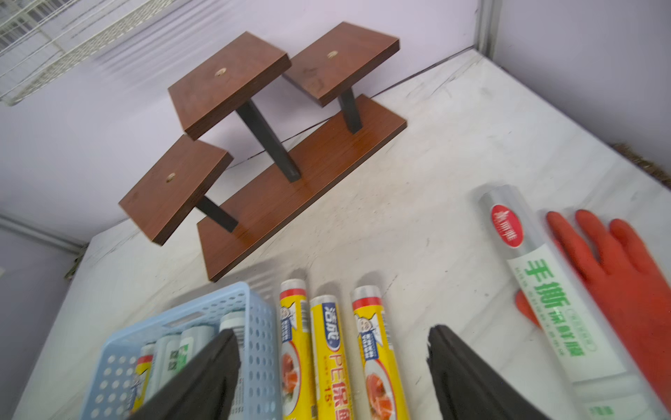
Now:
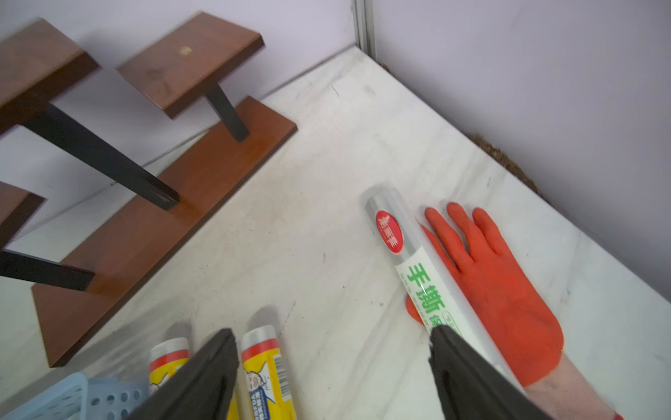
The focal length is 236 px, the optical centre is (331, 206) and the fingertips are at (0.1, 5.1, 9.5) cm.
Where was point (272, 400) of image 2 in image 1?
[380, 344]
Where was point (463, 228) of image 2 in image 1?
[595, 237]
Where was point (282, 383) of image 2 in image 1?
[387, 334]
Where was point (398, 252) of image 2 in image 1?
[515, 246]
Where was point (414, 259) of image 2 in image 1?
[535, 255]
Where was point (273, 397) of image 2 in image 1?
[381, 342]
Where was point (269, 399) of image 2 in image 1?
[378, 342]
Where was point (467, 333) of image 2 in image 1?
[596, 334]
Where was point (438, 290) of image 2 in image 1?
[562, 287]
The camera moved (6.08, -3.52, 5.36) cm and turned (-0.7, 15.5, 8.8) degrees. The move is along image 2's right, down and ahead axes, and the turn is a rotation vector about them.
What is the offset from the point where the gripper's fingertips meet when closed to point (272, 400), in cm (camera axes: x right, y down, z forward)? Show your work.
In image 1: (380, 344)
Lens distortion: small
Without the rotation = (380, 344) rotated by (0.7, -15.5, -8.8) degrees = (335, 332)
Disparity in y = 332 - 400 = -68 px
Pixels from centre = 332 - 206 = 126 px
Depth = (focal length * move down - pixels from centre * move ahead) / disparity = (236 * (-3.52) - 126 * 5.36) / (-68) = (-830.72 - 675.36) / (-68) = -1506.08 / (-68) = 22.1 cm
Right of the camera ≈ -5.6 cm
Down from the camera ≈ 17.1 cm
From the fingertips = (right, down, depth) - fingertips = (-5.6, 17.1, 22.1) - (0.1, 5.1, 9.5) = (-5.7, 12.0, 12.6) cm
Between the fingers? no
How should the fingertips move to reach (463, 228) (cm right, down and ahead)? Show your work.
In image 1: (595, 237)
Lens distortion: small
Without the rotation = (595, 237) rotated by (0.7, -15.5, -8.8) degrees = (484, 200)
Disparity in y = 200 - 228 = -28 px
Pixels from centre = 200 - 206 = -6 px
Depth = (focal length * move down - pixels from centre * move ahead) / disparity = (236 * (-3.52) - (-6) * 5.36) / (-28) = (-830.72 - (-32.16)) / (-28) = -798.56 / (-28) = 28.5 cm
Right of the camera ≈ 16.0 cm
Down from the camera ≈ 2.5 cm
From the fingertips = (right, down, depth) - fingertips = (16.0, 2.5, 28.5) - (0.1, 5.1, 9.5) = (15.9, -2.6, 19.0) cm
Between the fingers? no
